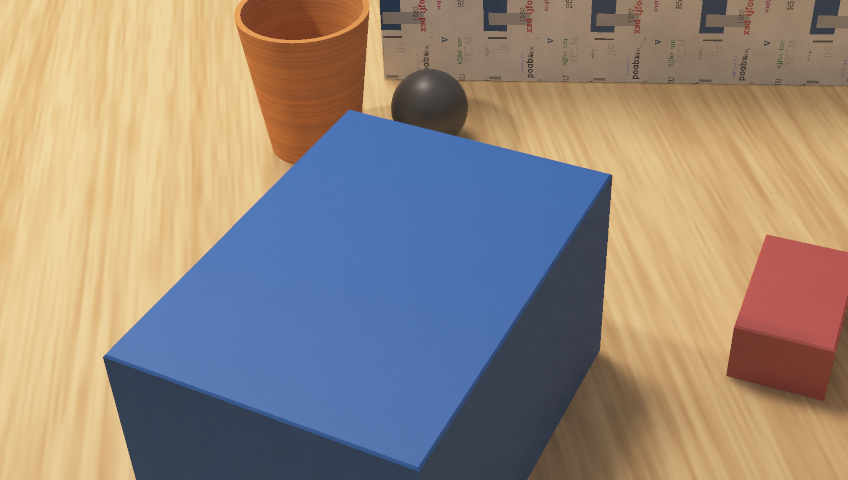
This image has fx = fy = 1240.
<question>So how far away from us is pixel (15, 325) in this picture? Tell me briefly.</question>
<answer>It's roughly 549 mm from the lens.</answer>
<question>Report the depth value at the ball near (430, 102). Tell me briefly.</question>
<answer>It's 620 mm away.</answer>
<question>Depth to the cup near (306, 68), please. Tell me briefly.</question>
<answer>Close to 592 mm.</answer>
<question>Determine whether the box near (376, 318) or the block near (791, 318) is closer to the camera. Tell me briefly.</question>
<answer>The box.</answer>
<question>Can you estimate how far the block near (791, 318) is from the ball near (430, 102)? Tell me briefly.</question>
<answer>Roughly 216 mm.</answer>
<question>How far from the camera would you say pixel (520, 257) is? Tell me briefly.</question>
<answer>I'd say 428 mm.</answer>
